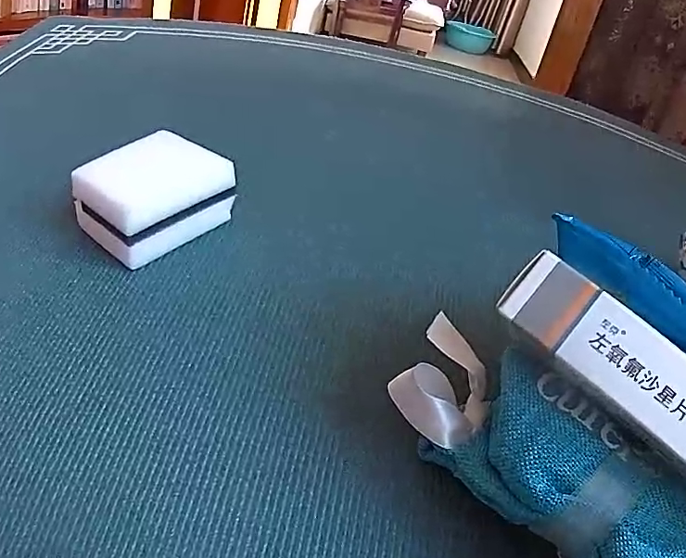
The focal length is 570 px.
Report the depth value at the white sponge located at (154, 196). Report lengths in mm. Roughly is fine. Number only. -> 202
How far back from the lens is pixel (402, 90)? Report lengths in mm. Roughly is fine. Number only. -> 387
Between pixel (280, 32) and pixel (404, 240), which is nearer the lens? -> pixel (404, 240)
Check whether the distance from the camera to pixel (674, 23) is below 1000 mm. -> yep
Looking at this photo, is pixel (542, 30) or pixel (467, 271) farther from where the picture was taken? -> pixel (542, 30)
Please determine how far apart pixel (402, 90) and the white sponge located at (154, 196) are. Report lengths in mm. Roughly is fine. Number only. -> 238
What's the distance to pixel (514, 463) from the camera position? Report lengths in mm. Roughly is fine. Number only. -> 128
